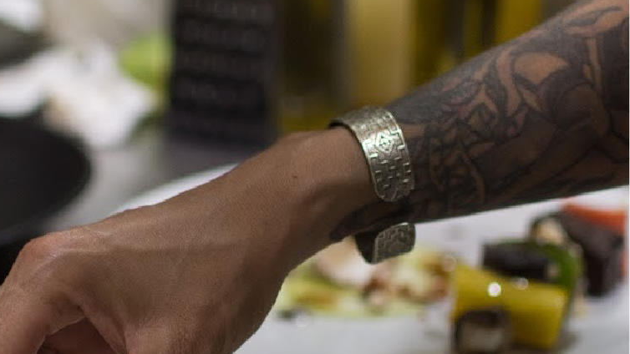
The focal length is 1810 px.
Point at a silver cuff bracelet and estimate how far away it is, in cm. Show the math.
Location: (383, 175)
Endpoints: (373, 108), (392, 256)
Apparent size = sqrt((392 - 373)^2 + (256 - 108)^2) = 149 px
Actual size ≈ 6.1 cm
Distance from the camera = focal length * actual size / apparent size = 1810 * 6.1 / 149 = 74.1 cm
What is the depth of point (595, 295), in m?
0.913
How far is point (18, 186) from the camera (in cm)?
104.6
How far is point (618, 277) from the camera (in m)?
0.928
